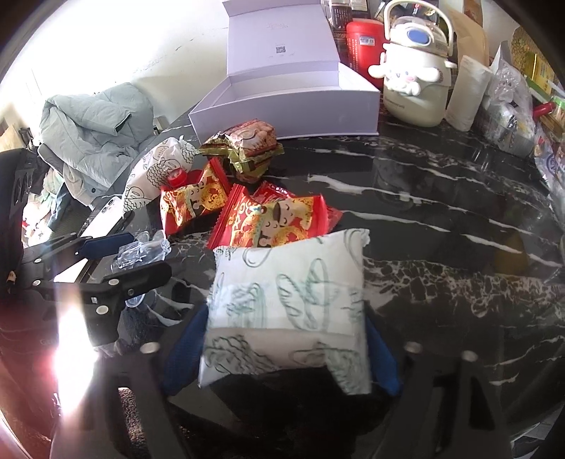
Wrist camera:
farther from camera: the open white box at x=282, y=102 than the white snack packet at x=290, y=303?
Yes
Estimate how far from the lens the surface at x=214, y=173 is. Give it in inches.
~7.1 in
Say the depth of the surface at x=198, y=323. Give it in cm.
~8.8 cm
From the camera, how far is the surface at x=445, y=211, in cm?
~14.9 cm
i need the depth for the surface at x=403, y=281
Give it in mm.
~126 mm
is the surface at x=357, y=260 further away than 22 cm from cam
No
